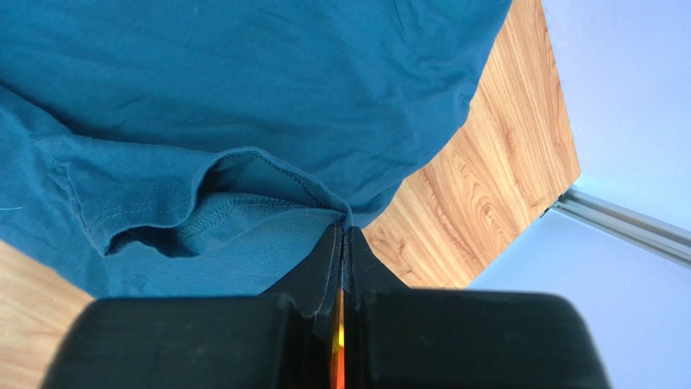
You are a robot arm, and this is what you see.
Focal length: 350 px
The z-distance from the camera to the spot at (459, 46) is 30.3 centimetres.
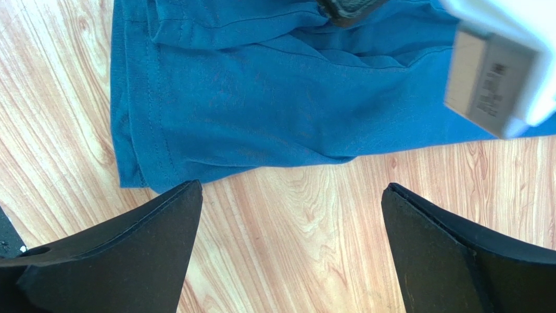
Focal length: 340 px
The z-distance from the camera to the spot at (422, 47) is 25.8 centimetres.
